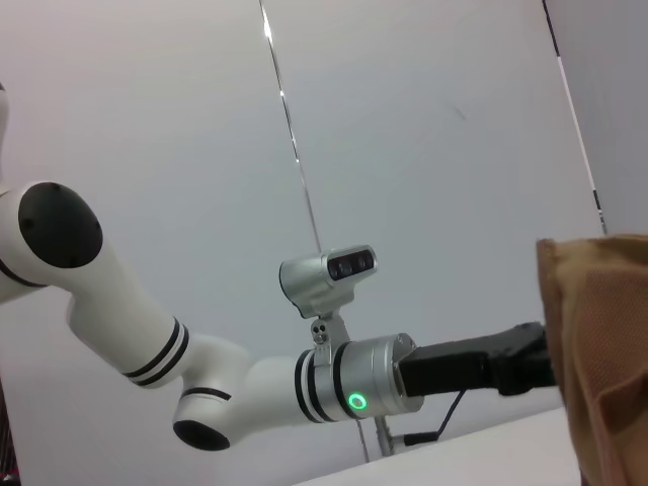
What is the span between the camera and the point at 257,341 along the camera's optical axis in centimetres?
80.9

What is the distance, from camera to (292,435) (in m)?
0.788

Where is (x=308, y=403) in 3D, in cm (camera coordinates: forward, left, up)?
(49.7, 1.8, -12.9)

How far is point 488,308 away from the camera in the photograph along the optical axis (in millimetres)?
850

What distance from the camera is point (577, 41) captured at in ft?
2.824

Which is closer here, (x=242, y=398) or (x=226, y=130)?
(x=242, y=398)

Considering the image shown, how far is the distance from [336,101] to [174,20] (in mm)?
242

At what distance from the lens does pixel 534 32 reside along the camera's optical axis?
0.895 metres

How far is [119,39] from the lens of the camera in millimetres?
823

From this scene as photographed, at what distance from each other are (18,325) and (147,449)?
8.62 inches

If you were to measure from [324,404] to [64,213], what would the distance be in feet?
0.798

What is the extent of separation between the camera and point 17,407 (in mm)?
750

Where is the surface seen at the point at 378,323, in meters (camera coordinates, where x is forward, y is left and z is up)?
(0.830, -0.064, -0.107)

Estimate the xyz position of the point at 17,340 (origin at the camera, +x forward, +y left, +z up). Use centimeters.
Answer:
(75.8, 38.3, -11.8)

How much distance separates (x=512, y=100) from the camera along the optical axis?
0.882 meters

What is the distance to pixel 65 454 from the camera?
0.750 metres

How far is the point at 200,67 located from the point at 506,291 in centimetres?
51.9

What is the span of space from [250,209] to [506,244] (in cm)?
36.0

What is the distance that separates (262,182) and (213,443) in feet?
1.304

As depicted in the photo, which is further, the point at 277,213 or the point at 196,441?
the point at 277,213

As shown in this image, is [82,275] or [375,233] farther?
[375,233]
